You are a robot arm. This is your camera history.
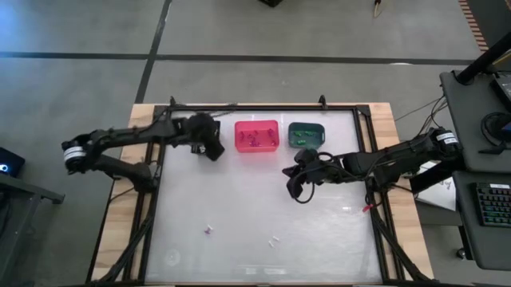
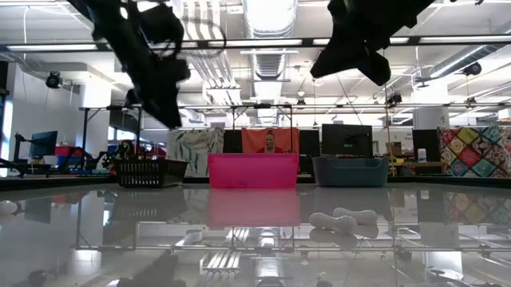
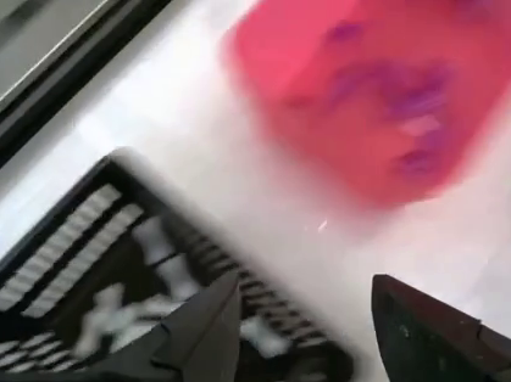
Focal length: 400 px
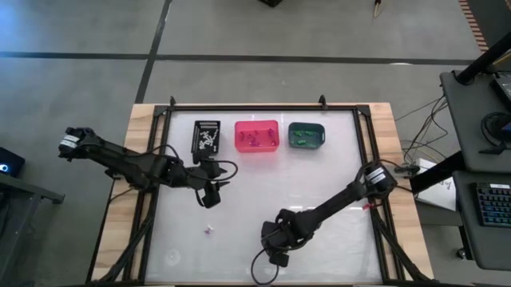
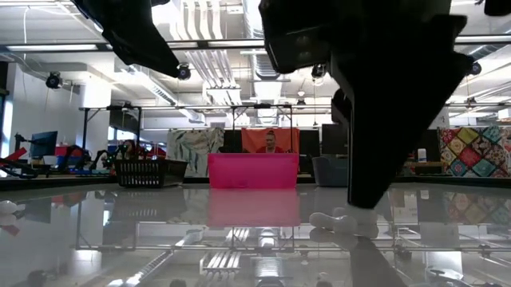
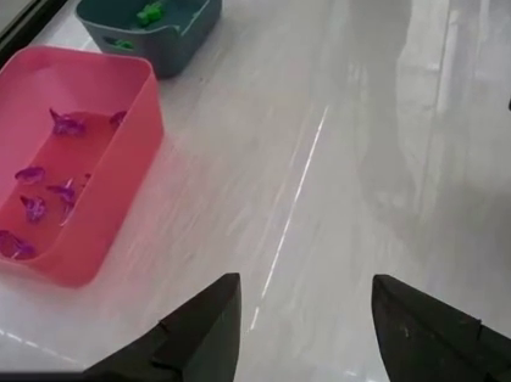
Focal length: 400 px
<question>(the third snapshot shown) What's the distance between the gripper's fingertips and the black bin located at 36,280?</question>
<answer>0.152 m</answer>
